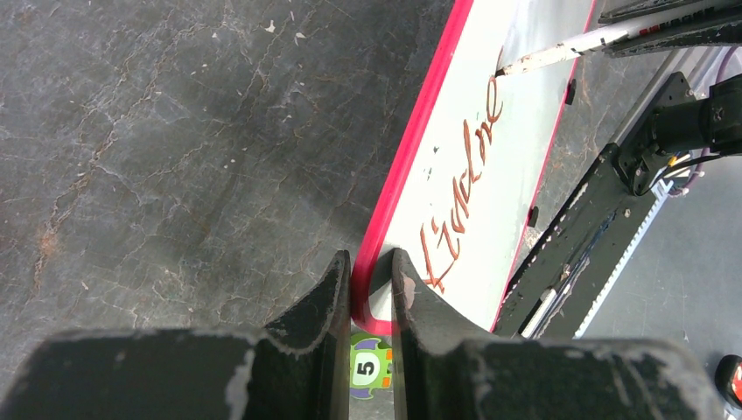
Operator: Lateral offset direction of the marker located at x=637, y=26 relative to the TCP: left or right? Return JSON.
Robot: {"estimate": "right"}
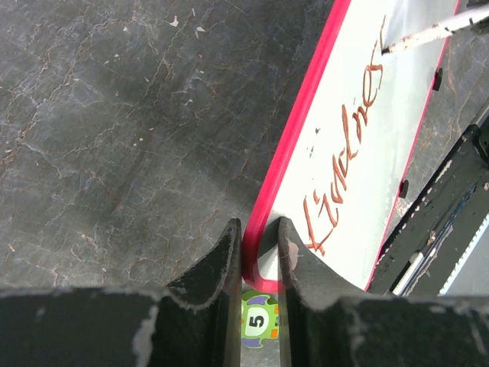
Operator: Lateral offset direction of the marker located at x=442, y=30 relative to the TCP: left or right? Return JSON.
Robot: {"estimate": "right"}
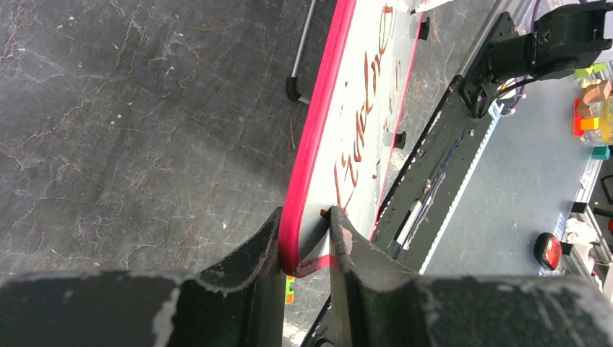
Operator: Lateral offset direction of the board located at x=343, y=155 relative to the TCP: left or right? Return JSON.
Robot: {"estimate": "right"}
